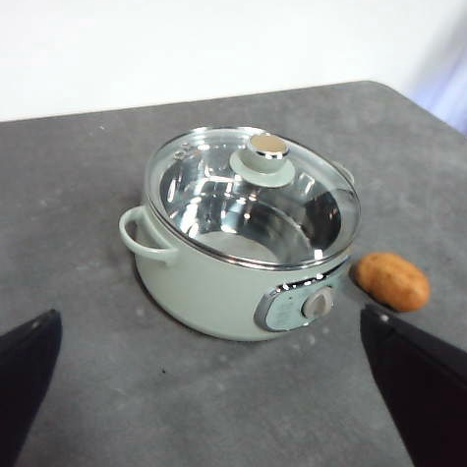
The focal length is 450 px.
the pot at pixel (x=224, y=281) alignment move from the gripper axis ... right: 1.2 centimeters, then down: 11.8 centimeters
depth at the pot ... 41.6 centimeters
